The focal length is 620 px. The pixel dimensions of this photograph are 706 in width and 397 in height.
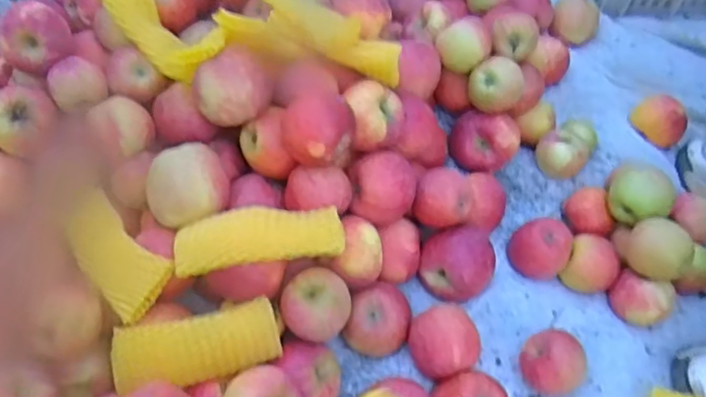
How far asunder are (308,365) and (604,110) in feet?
1.715

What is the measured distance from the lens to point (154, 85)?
0.639 meters

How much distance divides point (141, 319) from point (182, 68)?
248mm

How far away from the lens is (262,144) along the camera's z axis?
2.012 feet

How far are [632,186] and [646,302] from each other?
0.405 feet

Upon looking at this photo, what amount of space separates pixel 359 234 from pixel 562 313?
25.8cm

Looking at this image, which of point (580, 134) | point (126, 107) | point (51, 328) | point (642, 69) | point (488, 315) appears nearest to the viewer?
point (51, 328)

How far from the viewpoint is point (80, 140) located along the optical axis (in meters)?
0.624

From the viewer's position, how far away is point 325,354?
0.601 meters

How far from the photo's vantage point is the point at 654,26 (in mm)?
904

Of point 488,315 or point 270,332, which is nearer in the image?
point 270,332

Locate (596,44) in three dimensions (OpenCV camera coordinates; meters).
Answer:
(0.340, -0.215, 0.886)

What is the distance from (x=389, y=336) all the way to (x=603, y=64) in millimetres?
509

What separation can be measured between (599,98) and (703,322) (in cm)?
30.8

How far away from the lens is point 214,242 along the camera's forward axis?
54.7 centimetres

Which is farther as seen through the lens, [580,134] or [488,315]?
[580,134]

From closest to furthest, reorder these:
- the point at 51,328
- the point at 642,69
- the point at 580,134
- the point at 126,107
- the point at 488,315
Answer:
the point at 51,328
the point at 126,107
the point at 488,315
the point at 580,134
the point at 642,69

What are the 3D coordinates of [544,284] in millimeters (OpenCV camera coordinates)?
(215, 97, 706)

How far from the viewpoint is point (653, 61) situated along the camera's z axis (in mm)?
874

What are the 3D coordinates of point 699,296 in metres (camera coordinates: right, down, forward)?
(0.401, 0.114, 0.736)

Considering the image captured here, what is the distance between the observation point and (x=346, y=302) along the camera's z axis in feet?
1.935

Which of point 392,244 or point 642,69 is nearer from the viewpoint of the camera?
point 392,244

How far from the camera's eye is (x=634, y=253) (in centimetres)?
67.5
